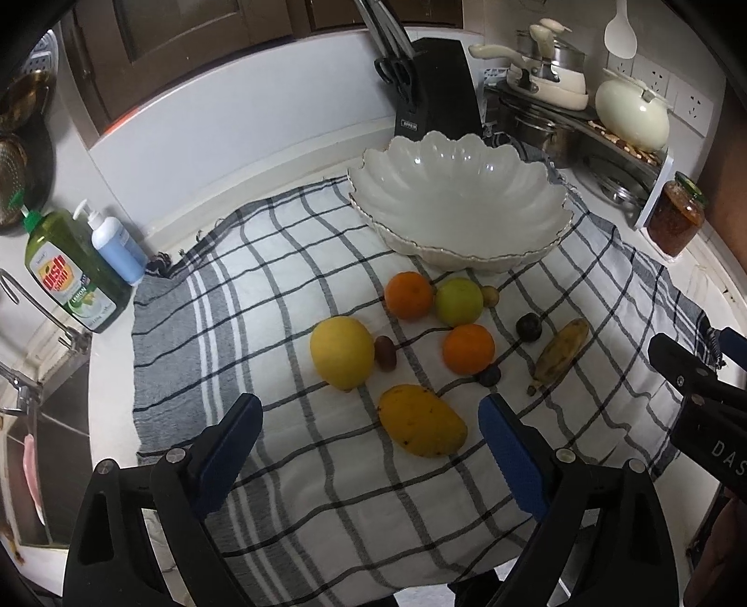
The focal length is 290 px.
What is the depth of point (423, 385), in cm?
25.2
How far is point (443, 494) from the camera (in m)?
0.20
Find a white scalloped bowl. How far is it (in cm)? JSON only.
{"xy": [460, 205], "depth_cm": 37.2}
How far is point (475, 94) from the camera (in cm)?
36.6
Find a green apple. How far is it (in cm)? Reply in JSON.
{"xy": [459, 301], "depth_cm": 25.3}
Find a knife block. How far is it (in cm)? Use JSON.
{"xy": [436, 88], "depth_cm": 33.4}
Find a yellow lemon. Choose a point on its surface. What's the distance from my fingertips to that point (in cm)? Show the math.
Where the fingertips would meet: pixel (369, 392), depth ≈ 13.1 cm
Yellow lemon: pixel (341, 352), depth ≈ 22.9 cm
Forward = object depth − fingertip depth = 22.9 − 13.1 = 9.8 cm
Right of the fingertips ≈ -2.2 cm
Down from the fingertips ≈ -0.7 cm
Straight-line distance = √(forward² + right² + down²) = √(9.8² + (-2.2)² + (-0.7)²) = 10.1 cm
